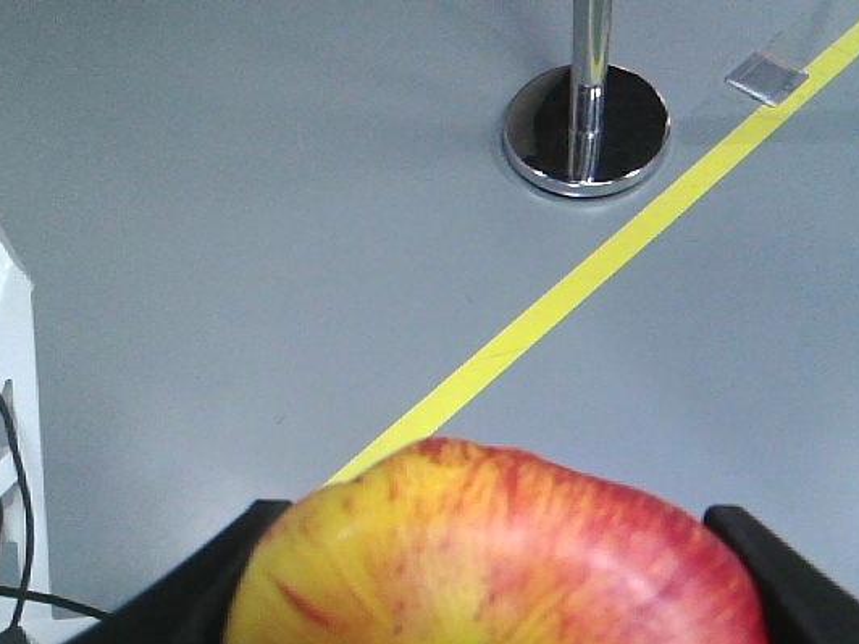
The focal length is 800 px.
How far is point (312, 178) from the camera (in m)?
1.52
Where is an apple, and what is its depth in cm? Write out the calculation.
Position in the image: (469, 609)
Edges: (231, 606), (759, 606)
Apparent size = 759 - 231 = 528 px
Physical size ≈ 6.4 cm
Distance from the camera = focal length × physical size / apparent size = 800 × 6.4 / 528 = 9.7 cm
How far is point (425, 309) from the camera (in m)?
1.36
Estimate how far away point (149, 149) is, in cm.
157.2
